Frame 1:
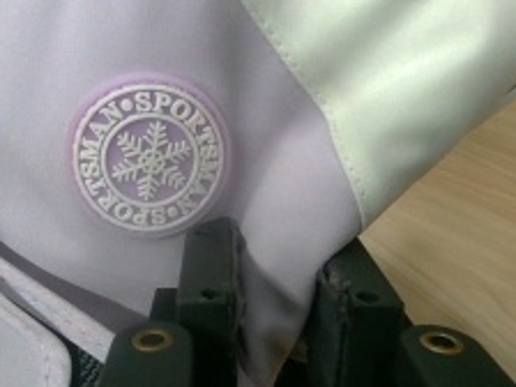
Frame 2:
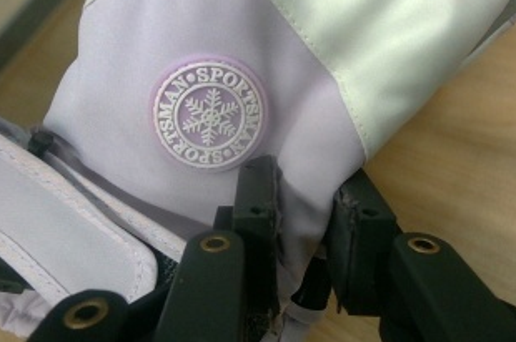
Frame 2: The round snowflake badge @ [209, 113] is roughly 1.0 inches across.
